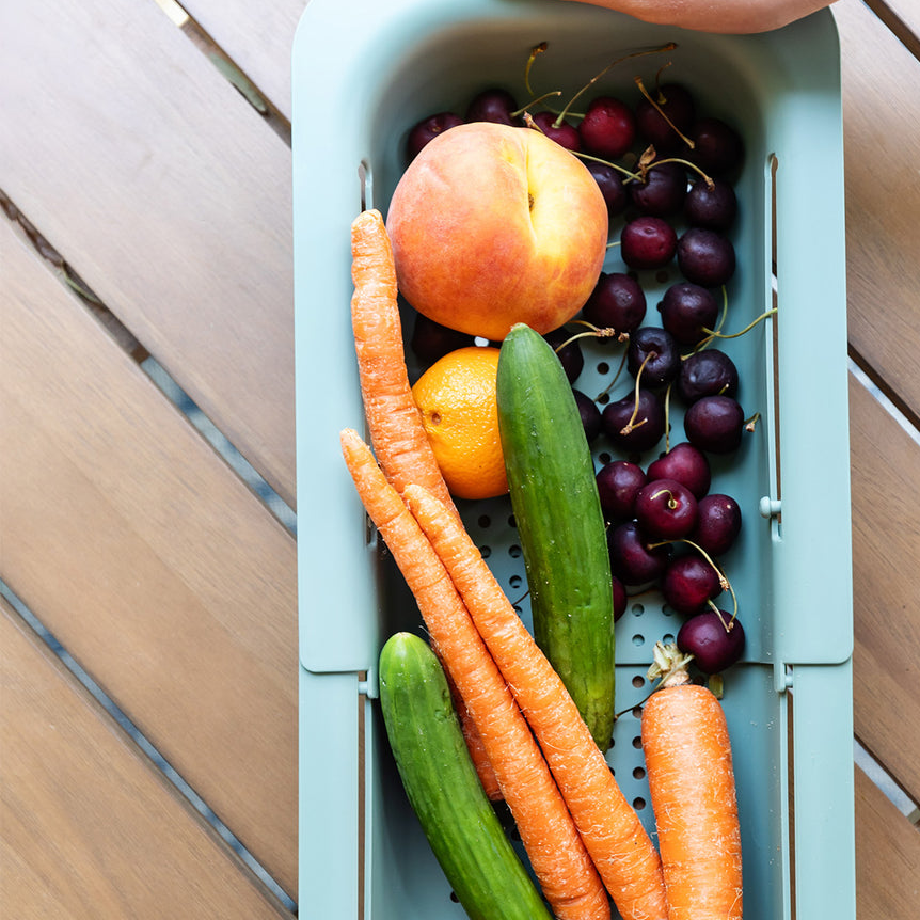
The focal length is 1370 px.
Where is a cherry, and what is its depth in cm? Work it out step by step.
Position in the image: (712, 640)
Opposite edges: (678, 632), (744, 650)
Size in the image = √((744 - 678)² + (650 - 632)²) = 68 px
Actual size ≈ 2.5 cm
Distance = focal length · actual size / size in the image = 1370 · 2.5 / 68 = 50.4 cm
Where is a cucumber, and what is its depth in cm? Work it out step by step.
Position in the image: (559, 521)
Opposite edges: (521, 324), (604, 749)
Size in the image = √((604 - 521)² + (749 - 324)²) = 433 px
Actual size ≈ 15.2 cm
Distance = focal length · actual size / size in the image = 1370 · 15.2 / 433 = 48.1 cm
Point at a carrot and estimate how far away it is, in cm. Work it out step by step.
Position in the image: (386, 364)
Opposite edges: (359, 215), (409, 482)
Size in the image = √((409 - 359)² + (482 - 215)²) = 272 px
Actual size ≈ 9.3 cm
Distance = focal length · actual size / size in the image = 1370 · 9.3 / 272 = 46.8 cm
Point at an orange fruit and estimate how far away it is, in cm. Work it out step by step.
Position in the image: (464, 421)
Opposite edges: (455, 352), (476, 498)
Size in the image = √((476 - 455)² + (498 - 352)²) = 148 px
Actual size ≈ 5.3 cm
Distance = focal length · actual size / size in the image = 1370 · 5.3 / 148 = 49.1 cm
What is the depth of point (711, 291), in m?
0.531
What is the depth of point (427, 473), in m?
0.490
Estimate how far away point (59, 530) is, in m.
0.540
